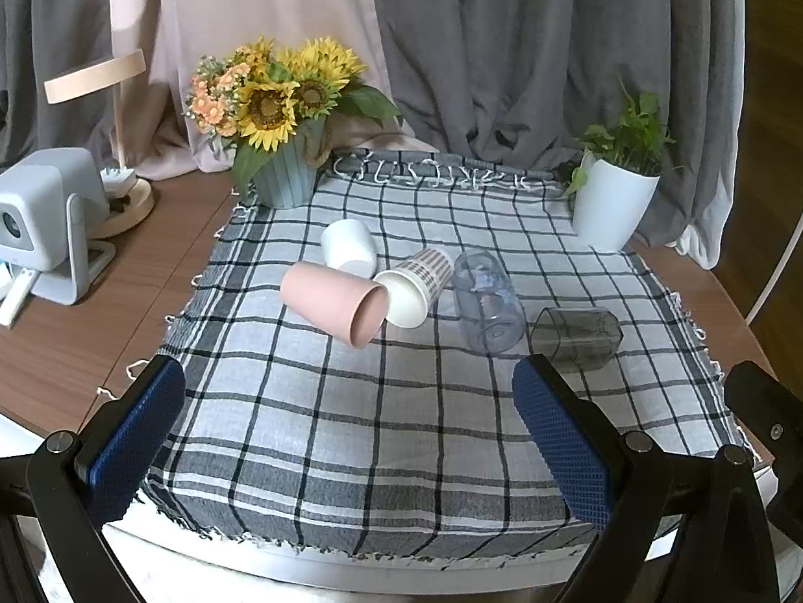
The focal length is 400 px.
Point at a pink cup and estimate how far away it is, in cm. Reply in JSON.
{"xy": [333, 300], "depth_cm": 39.6}
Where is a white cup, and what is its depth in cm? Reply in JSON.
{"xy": [350, 245], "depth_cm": 48.0}
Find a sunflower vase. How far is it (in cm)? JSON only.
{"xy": [285, 180], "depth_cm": 61.8}
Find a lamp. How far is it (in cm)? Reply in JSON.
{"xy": [98, 77], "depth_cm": 44.5}
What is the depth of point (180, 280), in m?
0.510
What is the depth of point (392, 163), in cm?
72.7
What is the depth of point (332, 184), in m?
0.722
